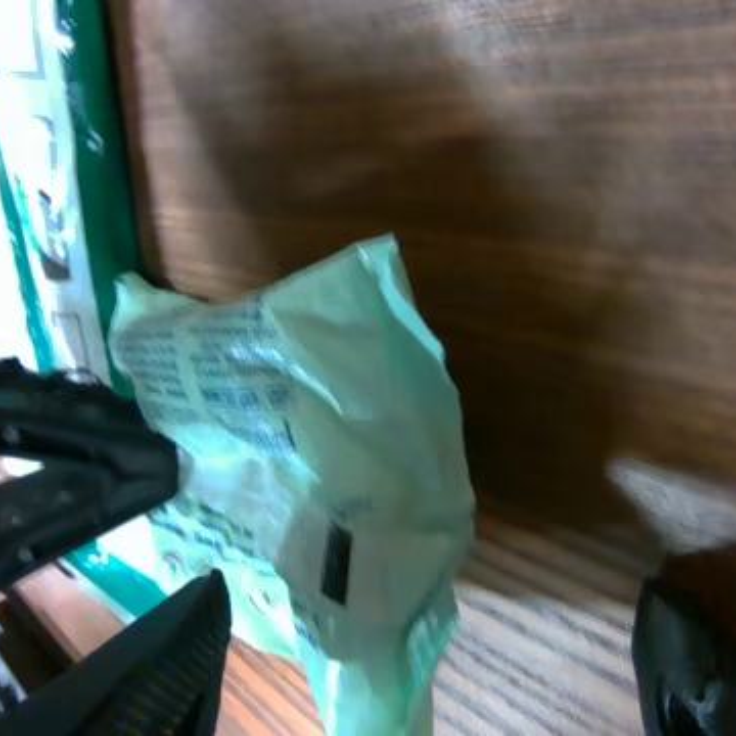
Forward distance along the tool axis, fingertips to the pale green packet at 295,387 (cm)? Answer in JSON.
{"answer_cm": 1.0}
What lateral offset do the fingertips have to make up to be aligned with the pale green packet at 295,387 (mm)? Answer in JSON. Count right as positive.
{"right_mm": -19}
